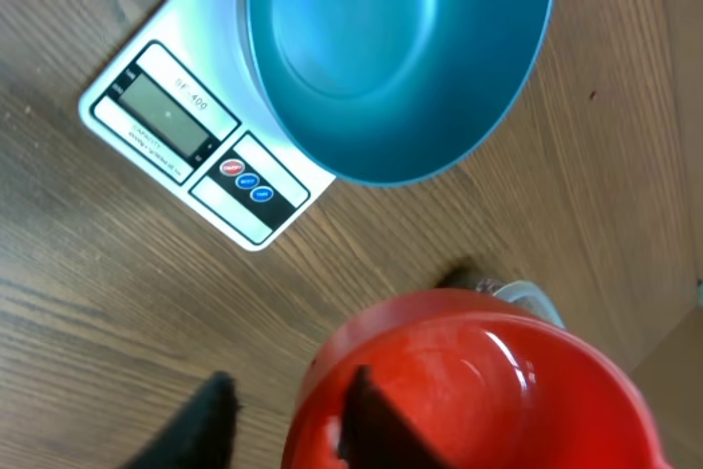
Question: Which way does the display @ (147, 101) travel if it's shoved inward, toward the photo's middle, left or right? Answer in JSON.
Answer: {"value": "right"}

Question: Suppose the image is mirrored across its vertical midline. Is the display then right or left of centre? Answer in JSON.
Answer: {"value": "right"}

